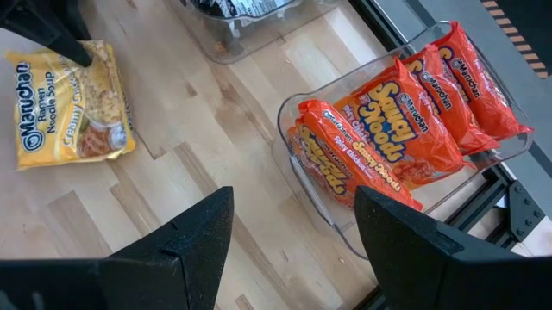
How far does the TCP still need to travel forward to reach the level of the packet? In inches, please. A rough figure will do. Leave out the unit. 8
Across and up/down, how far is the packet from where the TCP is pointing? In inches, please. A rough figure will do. 9 left, 0 up
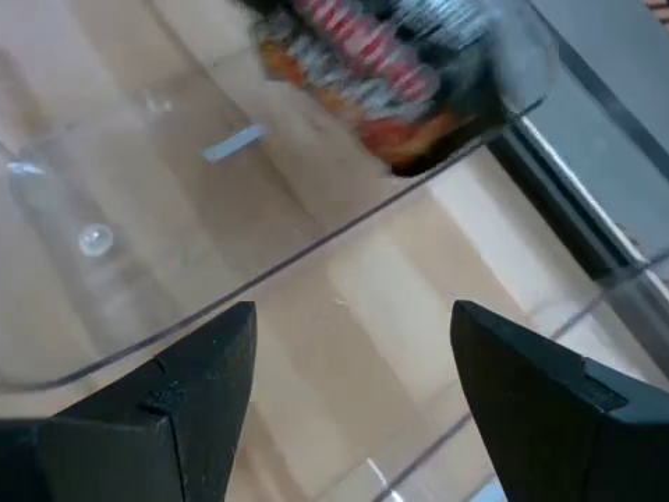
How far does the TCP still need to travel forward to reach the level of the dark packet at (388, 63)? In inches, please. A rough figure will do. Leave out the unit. 4
